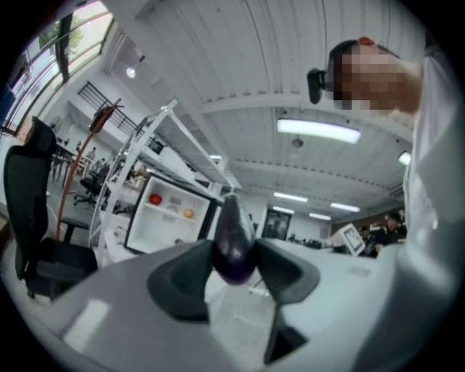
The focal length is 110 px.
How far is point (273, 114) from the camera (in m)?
1.561
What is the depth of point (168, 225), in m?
0.705
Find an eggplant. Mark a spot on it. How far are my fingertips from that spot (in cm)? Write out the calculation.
Where the fingertips would meet: at (241, 236), depth: about 11.0 cm
Eggplant: at (234, 243), depth: about 10.3 cm
Ahead = object depth - fingertip depth = 10.3 - 11.0 = -0.7 cm
Right of the fingertips: about -0.7 cm
Down from the fingertips: about 0.5 cm
Total distance = sqrt(ahead^2 + right^2 + down^2) = sqrt((-0.7)^2 + (-0.7)^2 + 0.5^2) = 1.1 cm
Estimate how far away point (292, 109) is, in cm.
134.9
